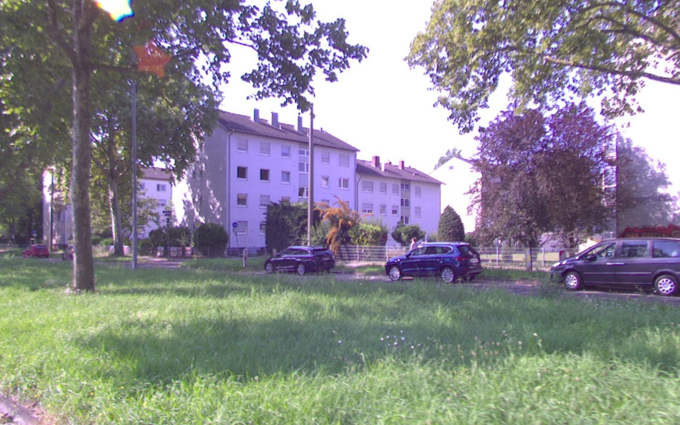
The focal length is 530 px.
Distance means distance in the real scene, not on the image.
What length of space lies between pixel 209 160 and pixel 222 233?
31.8 ft

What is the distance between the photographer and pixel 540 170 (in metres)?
27.3

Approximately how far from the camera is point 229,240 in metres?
53.6

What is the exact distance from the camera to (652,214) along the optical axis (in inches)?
1102

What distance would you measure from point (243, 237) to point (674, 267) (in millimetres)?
44347

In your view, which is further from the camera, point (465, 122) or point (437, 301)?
point (465, 122)

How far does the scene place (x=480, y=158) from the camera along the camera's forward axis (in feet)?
98.3

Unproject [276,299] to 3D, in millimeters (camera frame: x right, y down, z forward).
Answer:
(-1004, 1353, 8404)

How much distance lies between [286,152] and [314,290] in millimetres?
50193

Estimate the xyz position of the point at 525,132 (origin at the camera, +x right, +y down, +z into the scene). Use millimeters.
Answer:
(9670, -4054, 27160)

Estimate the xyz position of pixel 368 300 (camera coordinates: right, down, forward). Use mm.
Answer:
(464, 1377, 8405)

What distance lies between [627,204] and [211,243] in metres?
35.1

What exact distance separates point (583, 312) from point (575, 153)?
80.0 ft

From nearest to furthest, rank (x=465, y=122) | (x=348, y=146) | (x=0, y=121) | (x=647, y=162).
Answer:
(x=0, y=121)
(x=465, y=122)
(x=647, y=162)
(x=348, y=146)

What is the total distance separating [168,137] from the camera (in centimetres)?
4337

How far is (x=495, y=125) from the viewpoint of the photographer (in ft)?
93.0

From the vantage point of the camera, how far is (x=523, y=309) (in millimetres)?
7302

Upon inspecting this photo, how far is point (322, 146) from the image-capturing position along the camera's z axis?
62.0m

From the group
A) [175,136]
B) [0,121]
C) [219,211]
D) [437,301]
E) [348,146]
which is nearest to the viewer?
[437,301]

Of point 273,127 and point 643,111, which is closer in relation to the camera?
point 643,111

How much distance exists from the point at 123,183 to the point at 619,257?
169 feet

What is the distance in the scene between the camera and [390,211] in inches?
2765

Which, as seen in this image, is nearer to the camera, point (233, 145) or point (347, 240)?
point (347, 240)
